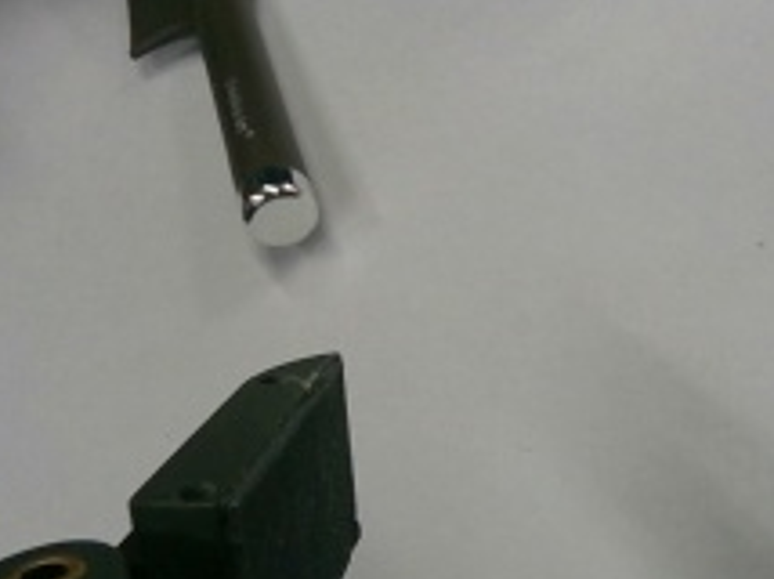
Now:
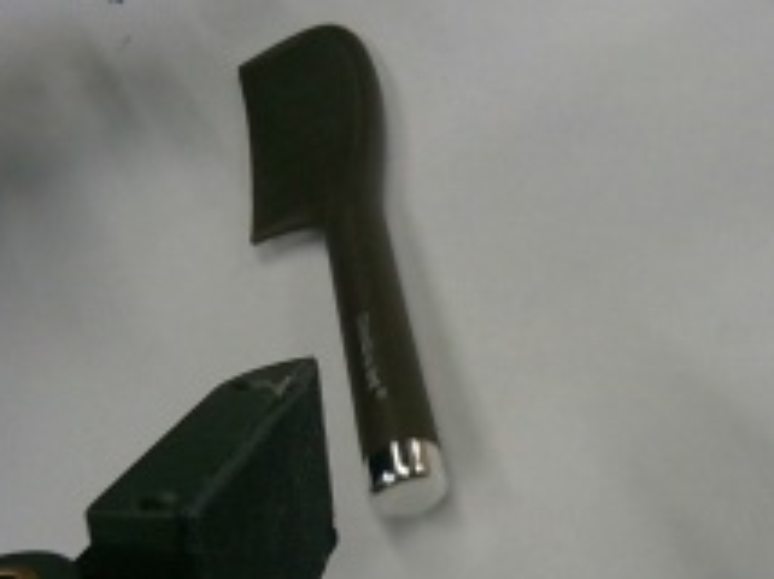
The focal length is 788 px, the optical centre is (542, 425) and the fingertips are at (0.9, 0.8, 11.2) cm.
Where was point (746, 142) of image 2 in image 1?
out of view
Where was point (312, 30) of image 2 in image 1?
out of view
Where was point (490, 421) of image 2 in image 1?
[361, 171]
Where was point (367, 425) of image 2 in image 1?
[239, 160]
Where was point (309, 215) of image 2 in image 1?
[184, 22]
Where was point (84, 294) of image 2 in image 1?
out of view
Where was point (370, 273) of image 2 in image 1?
[238, 48]
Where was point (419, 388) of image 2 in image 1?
[288, 134]
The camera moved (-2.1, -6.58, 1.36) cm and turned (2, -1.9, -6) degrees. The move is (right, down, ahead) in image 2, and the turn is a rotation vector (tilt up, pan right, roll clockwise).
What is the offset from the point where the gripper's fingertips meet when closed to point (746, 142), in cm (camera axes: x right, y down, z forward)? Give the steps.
Match in image 1: out of view, so can't triangulate
Depth ≈ 22.0 cm
Right of the camera = (x - centre x) * depth / focal length = (746 - 542) * 22.0 / 788 = 5.7 cm
Down from the camera = (y - centre y) * depth / focal length = (142 - 425) * 22.0 / 788 = -7.9 cm
Offset = (right, down, depth) - fingertips = (5.7, -7.9, 22.0) - (0.9, 0.8, 11.2) = (4.8, -8.7, 10.8) cm
Would the fingertips close on that exact spot? no
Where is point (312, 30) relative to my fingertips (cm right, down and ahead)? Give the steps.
Match in image 1: out of view, so can't triangulate
Depth ≈ 29.8 cm
Right of the camera ≈ -8.8 cm
Down from the camera ≈ -15.1 cm
Offset = (right, down, depth) - fingertips = (-8.8, -15.1, 29.8) - (0.9, 0.8, 11.2) = (-9.7, -15.9, 18.6) cm
Would the fingertips close on that exact spot? no
